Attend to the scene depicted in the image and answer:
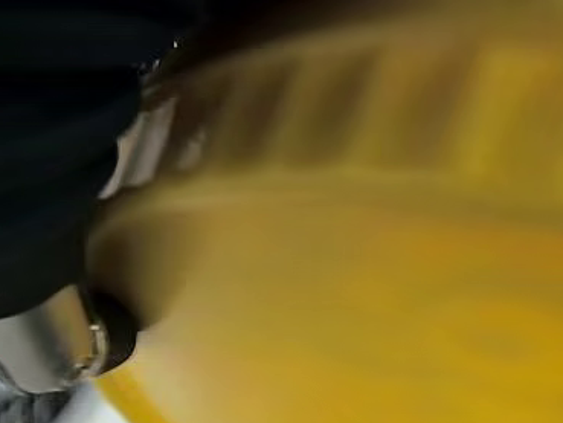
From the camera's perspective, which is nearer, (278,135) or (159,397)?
(278,135)

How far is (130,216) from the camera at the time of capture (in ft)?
0.257

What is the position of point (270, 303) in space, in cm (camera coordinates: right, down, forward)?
(-0.2, 1.6, 8.4)

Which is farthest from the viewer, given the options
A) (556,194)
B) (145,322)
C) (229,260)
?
(145,322)

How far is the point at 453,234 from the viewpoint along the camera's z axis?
0.200 feet

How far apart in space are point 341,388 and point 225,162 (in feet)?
0.180

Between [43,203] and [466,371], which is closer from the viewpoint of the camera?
[43,203]

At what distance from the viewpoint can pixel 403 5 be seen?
6.4 centimetres

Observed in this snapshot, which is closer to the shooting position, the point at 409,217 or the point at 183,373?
the point at 409,217

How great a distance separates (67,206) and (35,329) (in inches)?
0.97

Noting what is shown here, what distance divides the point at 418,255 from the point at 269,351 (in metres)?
0.043

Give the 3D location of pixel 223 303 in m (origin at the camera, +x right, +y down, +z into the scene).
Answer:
(-0.011, 0.017, 0.089)

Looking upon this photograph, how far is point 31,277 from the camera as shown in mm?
66

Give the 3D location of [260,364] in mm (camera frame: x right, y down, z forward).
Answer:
(-4, 33, 100)

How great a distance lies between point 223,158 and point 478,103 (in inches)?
1.28

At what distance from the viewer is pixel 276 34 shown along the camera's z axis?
0.225ft

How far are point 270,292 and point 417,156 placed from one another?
36mm

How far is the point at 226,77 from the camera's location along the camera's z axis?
0.070 m

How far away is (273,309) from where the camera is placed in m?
0.085

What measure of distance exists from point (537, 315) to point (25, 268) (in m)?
0.070

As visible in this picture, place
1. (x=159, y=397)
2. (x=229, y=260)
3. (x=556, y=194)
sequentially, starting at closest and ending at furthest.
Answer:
(x=556, y=194)
(x=229, y=260)
(x=159, y=397)

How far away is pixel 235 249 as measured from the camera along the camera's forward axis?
3.02 inches

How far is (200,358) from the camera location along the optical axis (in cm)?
10.8
